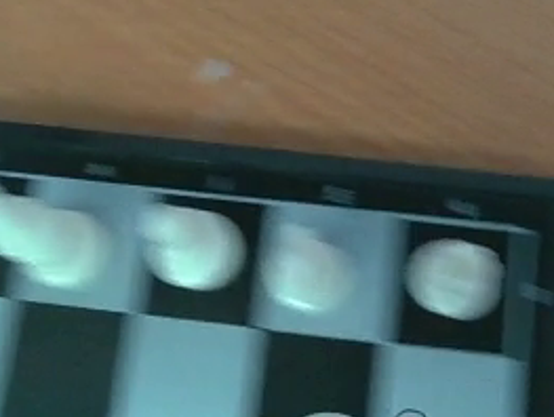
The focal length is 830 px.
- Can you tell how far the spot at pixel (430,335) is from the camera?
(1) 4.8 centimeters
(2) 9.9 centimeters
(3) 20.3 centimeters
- 3
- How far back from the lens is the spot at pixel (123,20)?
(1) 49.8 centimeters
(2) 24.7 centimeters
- 2
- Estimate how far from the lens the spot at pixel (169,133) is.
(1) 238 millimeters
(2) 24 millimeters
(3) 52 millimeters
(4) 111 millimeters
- 1
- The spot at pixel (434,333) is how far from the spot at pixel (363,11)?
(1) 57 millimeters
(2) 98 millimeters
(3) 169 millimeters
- 2
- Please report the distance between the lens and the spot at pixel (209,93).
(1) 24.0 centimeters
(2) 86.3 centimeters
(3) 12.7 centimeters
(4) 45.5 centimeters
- 1
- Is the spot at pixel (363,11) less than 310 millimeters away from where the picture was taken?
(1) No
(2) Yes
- 2
